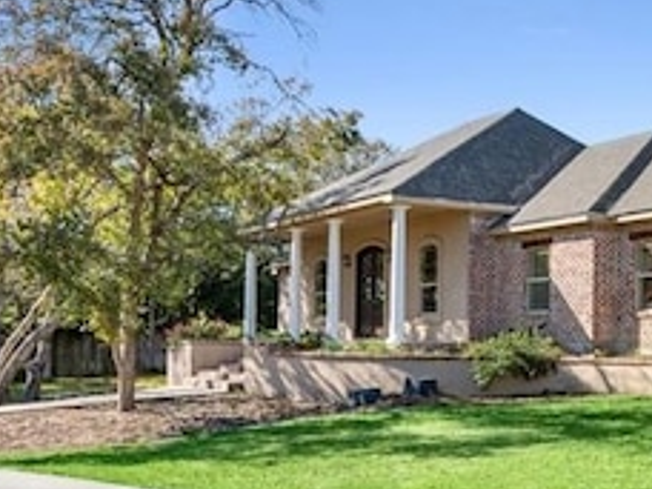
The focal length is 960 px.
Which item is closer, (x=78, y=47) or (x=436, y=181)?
(x=78, y=47)

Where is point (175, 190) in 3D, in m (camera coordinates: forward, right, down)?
(18.14, -2.55, -0.91)

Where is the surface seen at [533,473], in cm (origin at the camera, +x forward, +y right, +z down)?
(862, 191, 213)

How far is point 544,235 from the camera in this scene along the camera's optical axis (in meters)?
19.4

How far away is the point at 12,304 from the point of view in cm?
2811

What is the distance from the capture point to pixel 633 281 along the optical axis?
1799cm

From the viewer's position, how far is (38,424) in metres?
16.4

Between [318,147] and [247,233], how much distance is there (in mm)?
2190

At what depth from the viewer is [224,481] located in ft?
30.6

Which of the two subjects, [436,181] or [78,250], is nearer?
[78,250]

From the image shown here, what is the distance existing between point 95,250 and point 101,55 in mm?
3275

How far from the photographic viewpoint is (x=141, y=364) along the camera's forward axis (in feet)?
106

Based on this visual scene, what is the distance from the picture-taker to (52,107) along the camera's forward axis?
54.8 feet

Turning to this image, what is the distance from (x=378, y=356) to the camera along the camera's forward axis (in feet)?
59.5

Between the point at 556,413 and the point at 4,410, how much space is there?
32.9ft

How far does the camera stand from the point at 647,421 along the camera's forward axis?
11909 mm

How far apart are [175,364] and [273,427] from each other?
36.7 ft

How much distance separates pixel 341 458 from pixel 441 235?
11.8 meters

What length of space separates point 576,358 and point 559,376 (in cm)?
46

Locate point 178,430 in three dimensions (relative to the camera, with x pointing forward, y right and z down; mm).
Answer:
(15707, -2235, 2954)
